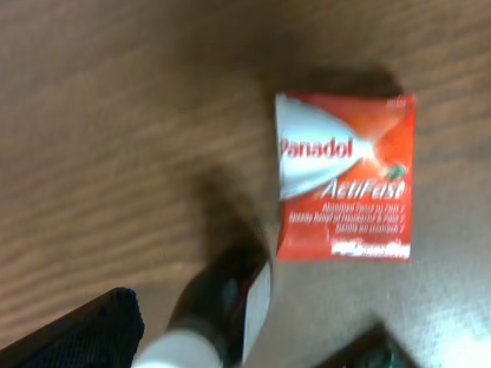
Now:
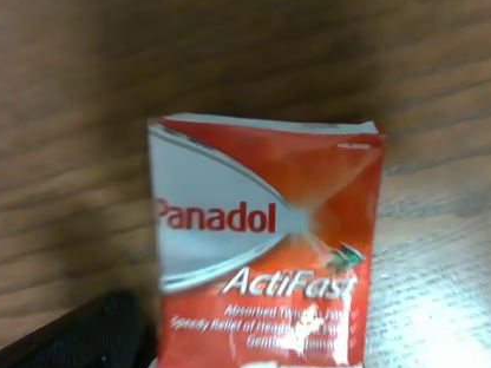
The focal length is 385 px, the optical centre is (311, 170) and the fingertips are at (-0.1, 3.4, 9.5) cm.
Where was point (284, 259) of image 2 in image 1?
[358, 173]
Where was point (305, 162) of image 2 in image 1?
[368, 112]
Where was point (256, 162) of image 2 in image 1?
[341, 113]
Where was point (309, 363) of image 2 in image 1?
[376, 243]
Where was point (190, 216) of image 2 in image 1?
[301, 149]
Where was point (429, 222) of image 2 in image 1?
[449, 165]
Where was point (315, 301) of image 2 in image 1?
[378, 199]
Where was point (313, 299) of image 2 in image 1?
[377, 198]
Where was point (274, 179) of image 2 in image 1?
[351, 123]
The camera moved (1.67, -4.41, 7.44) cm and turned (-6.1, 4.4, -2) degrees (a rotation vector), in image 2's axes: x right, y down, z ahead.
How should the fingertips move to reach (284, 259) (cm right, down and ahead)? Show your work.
Same point in image 1: (358, 173)
Lens distortion: small
With the camera's turn undone = (358, 173) rotated by (6.1, -4.4, 2) degrees = (329, 133)
Disparity in y = 133 − 259 = -126 px
Pixels from centre = 133 − 170 = -37 px
Depth = (focal length × move down − pixels from centre × move ahead) / disparity = (385 × (-4.41) − (-37) × 7.44) / (-126) = (-1697.85 − (-275.28)) / (-126) = -1422.57 / (-126) = 11.3 cm
Right of the camera = (x − centre x) × depth / focal length = (284 − 311) × 11.3 / 385 = -0.8 cm
Down from the camera = (y − centre y) × depth / focal length = (259 − 170) × 11.3 / 385 = 2.6 cm
From the fingertips = (right, down, depth) − fingertips = (-0.8, 2.6, 11.3) − (-0.1, 3.4, 9.5) = (-0.7, -0.8, 1.8) cm
Between the fingers? no
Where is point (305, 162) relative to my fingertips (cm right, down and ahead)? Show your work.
Same point in image 1: (368, 112)
Lens distortion: small
With the camera's turn undone = (368, 112) rotated by (6.1, -4.4, 2) degrees = (342, 71)
Disparity in y = 71 − 162 = -91 px
Pixels from centre = 71 − 170 = -99 px
Depth = (focal length × move down − pixels from centre × move ahead) / disparity = (385 × (-4.41) − (-99) × 7.44) / (-91) = (-1697.85 − (-736.56)) / (-91) = -961.29 / (-91) = 10.6 cm
Right of the camera = (x − centre x) × depth / focal length = (305 − 311) × 10.6 / 385 = -0.2 cm
Down from the camera = (y − centre y) × depth / focal length = (162 − 170) × 10.6 / 385 = -0.2 cm
From the fingertips = (right, down, depth) − fingertips = (-0.2, -0.2, 10.6) − (-0.1, 3.4, 9.5) = (-0.1, -3.6, 1.1) cm
Between the fingers? no
